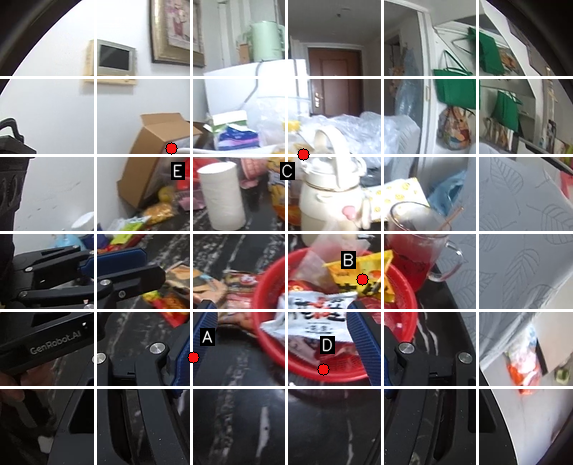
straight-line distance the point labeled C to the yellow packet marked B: 9.5 inches
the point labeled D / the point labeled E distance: 23.3 inches
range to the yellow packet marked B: 8.5 inches
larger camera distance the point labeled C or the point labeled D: the point labeled C
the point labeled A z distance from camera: 3.1 inches
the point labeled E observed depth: 19.5 inches
